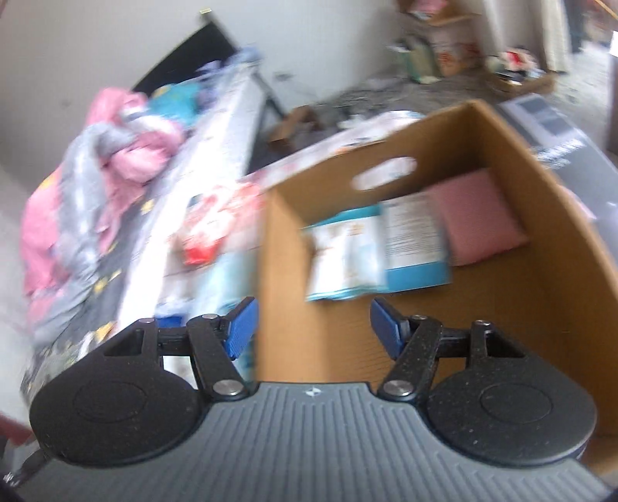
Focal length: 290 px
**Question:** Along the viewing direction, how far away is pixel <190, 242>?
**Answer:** 20.5 inches

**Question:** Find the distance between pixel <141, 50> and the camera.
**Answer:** 55.1 inches

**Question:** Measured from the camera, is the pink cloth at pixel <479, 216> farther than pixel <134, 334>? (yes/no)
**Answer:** Yes

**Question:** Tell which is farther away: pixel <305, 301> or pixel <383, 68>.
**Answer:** Pixel <383, 68>

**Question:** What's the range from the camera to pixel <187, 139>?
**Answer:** 41.1 inches

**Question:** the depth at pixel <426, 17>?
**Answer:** 42.3 inches

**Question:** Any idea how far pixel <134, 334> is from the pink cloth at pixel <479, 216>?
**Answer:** 12.4 inches

